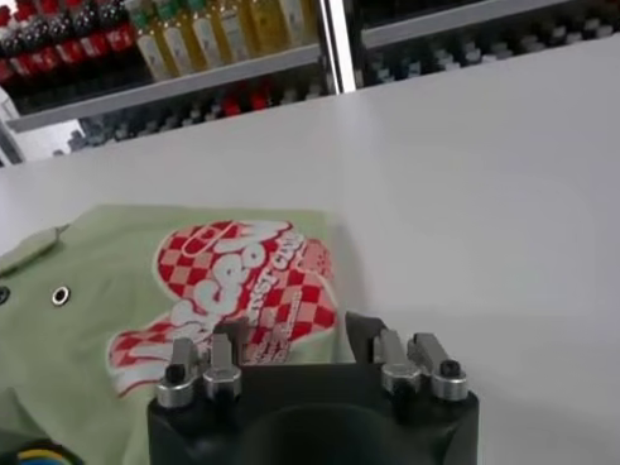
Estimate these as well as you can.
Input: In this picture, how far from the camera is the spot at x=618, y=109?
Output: 36.0 centimetres
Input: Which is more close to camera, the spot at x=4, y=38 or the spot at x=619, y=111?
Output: The spot at x=619, y=111
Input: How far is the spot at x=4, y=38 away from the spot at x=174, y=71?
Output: 43.0 centimetres
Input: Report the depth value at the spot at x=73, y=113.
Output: 109.2 centimetres
